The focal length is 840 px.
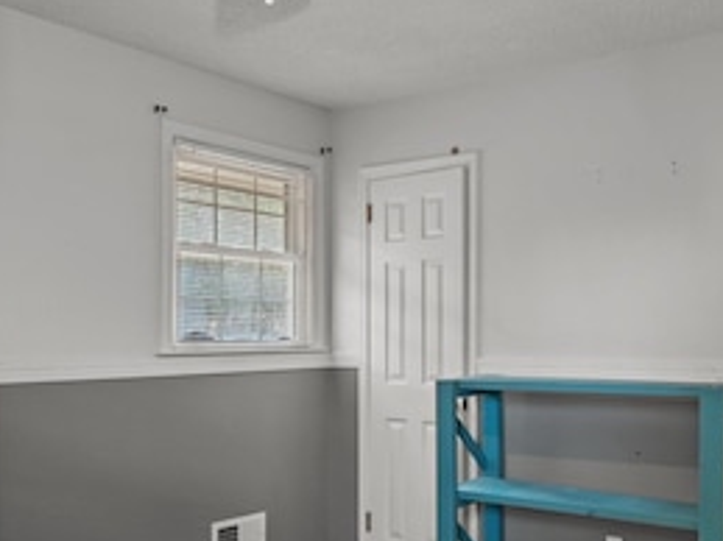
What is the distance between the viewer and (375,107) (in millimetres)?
4594

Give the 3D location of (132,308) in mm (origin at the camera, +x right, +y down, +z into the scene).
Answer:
(-951, 181, 3875)

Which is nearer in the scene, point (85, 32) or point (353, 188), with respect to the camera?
point (85, 32)

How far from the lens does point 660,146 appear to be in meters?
3.47

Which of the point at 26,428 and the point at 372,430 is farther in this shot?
the point at 372,430

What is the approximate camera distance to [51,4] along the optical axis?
11.5 ft

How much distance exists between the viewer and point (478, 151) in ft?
13.5

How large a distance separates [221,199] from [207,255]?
0.29 m

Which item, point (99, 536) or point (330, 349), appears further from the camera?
point (330, 349)

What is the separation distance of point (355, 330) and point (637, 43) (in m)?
2.04

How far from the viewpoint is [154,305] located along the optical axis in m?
3.95

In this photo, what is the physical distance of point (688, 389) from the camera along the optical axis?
290cm

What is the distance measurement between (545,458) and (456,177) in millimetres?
1429

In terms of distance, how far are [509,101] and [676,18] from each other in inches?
37.6

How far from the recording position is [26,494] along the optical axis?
345 centimetres

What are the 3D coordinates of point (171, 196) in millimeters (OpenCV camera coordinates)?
(-811, -311, 4044)

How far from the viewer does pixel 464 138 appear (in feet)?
13.7

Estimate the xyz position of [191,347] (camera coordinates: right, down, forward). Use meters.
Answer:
(-0.75, 0.37, 4.07)

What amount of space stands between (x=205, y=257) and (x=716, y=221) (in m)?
2.37

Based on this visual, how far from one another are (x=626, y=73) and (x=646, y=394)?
1.42m

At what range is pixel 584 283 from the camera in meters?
3.67
